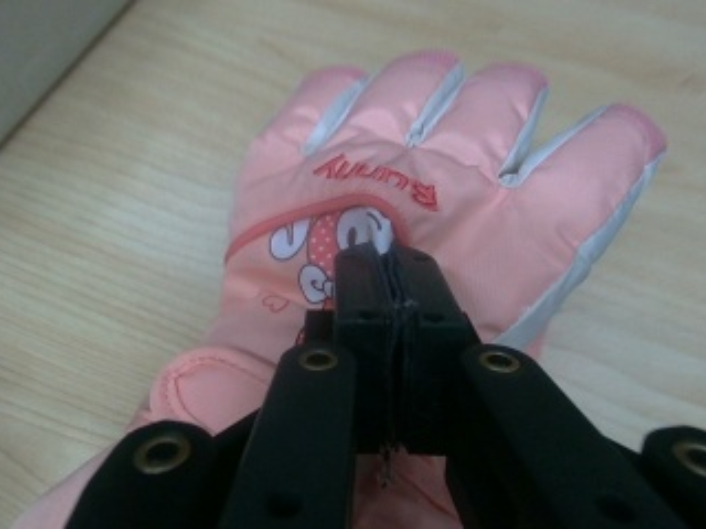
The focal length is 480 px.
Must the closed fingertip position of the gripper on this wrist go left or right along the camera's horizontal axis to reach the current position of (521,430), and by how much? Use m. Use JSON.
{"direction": "right", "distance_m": 0.017}

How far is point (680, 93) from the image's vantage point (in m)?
0.258

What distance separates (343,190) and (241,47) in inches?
6.41

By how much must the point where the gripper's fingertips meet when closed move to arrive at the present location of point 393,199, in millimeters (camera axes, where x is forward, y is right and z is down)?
(29, 8, -28)

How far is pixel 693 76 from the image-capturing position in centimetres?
26.3

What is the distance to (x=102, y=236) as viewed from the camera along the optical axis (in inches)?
8.28

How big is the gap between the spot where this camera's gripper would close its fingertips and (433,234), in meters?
0.038

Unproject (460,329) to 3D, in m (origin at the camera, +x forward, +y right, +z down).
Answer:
(0.080, 0.018, 0.011)

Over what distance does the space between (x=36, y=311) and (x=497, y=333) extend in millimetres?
184

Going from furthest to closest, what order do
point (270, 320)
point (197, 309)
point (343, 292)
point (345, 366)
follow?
point (197, 309) > point (270, 320) > point (343, 292) > point (345, 366)

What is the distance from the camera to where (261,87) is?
0.822ft

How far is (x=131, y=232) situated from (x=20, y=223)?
52mm

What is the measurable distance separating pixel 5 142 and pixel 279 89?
14.0 cm

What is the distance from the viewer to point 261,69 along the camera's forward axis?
0.840 feet

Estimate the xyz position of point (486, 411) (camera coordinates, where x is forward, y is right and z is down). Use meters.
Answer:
(0.065, 0.018, 0.020)

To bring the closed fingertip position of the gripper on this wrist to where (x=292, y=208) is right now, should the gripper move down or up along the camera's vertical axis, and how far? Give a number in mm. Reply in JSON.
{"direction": "up", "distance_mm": 27}

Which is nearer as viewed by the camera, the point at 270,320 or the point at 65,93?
the point at 270,320

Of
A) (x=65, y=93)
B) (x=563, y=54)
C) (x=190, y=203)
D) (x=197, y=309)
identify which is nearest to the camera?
(x=197, y=309)

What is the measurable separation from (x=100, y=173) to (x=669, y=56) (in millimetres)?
307

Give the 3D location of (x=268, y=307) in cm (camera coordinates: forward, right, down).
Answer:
(14.2, -2.6, 1.3)

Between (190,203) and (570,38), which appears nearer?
(190,203)

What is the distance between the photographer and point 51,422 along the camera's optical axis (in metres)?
0.177

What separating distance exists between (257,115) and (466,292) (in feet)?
0.524

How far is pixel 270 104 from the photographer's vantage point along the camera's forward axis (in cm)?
24.5

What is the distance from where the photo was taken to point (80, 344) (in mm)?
189

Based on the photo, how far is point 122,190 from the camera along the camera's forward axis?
8.68 inches

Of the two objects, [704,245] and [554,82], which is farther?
[554,82]
